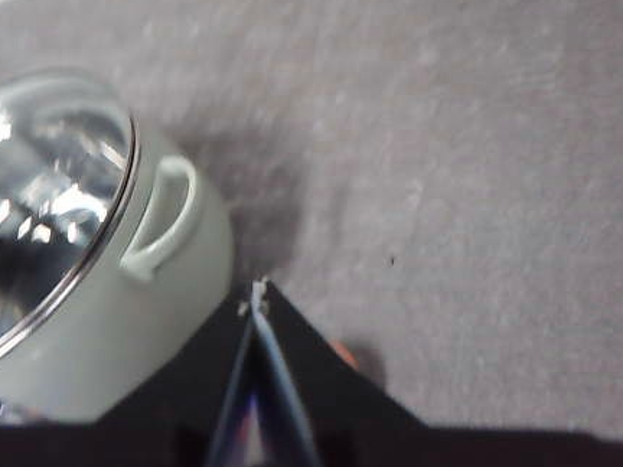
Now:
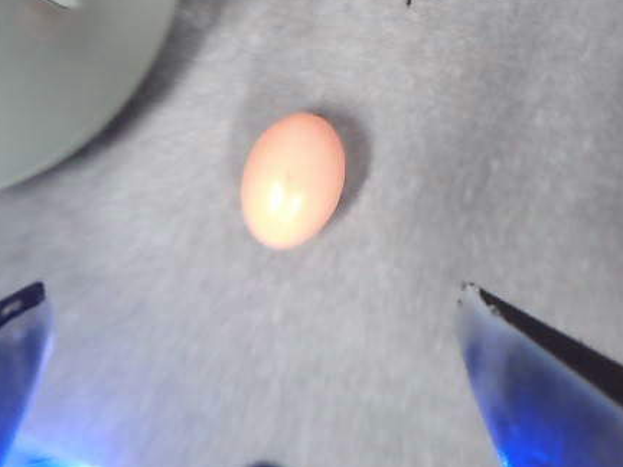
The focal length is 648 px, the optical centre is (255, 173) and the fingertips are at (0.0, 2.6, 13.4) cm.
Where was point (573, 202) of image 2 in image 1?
[547, 378]
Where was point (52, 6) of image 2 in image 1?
[135, 281]
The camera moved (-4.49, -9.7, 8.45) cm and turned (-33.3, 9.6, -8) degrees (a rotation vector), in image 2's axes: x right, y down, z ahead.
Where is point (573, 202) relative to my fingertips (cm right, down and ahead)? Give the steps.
Same point in image 1: (547, 378)
Lens distortion: small
Without the rotation = (547, 378) rotated by (33.3, -9.6, 8) degrees = (415, 19)
Parallax in y = 19 − 202 = -183 px
Pixels from centre = 19 − 173 = -154 px
Depth = (focal length × move down − pixels from centre × move ahead) ÷ parallax = (648 × (-9.7) − (-154) × 8.45) ÷ (-183) = (-6285.6 − (-1301.3)) ÷ (-183) = -4984.3 ÷ (-183) = 27.2 cm
Right of the camera = (x − centre x) × depth ÷ focal length = (573 − 255) × 27.2 ÷ 648 = 13.3 cm
Down from the camera = (y − centre y) × depth ÷ focal length = (202 − 173) × 27.2 ÷ 648 = 1.2 cm
Offset = (right, down, depth) − fingertips = (13.3, 1.2, 27.2) − (0.0, 2.6, 13.4) = (13.3, -1.4, 13.8) cm
Between the fingers? no
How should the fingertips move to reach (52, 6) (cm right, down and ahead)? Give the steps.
Same point in image 1: (135, 281)
Lens distortion: small
Without the rotation = (135, 281) rotated by (33.3, -9.6, 8) degrees = (12, -148)
Parallax in y = -148 − 6 = -154 px
Pixels from centre = -148 − 173 = -321 px
Depth = (focal length × move down − pixels from centre × move ahead) ÷ parallax = (648 × (-9.7) − (-321) × 8.45) ÷ (-154) = (-6285.6 − (-2712.45)) ÷ (-154) = -3573.15 ÷ (-154) = 23.2 cm
Right of the camera = (x − centre x) × depth ÷ focal length = (52 − 255) × 23.2 ÷ 648 = -7.3 cm
Down from the camera = (y − centre y) × depth ÷ focal length = (6 − 173) × 23.2 ÷ 648 = -6.0 cm
Offset = (right, down, depth) − fingertips = (-7.3, -6.0, 23.2) − (0.0, 2.6, 13.4) = (-7.3, -8.6, 9.8) cm
Between the fingers? no
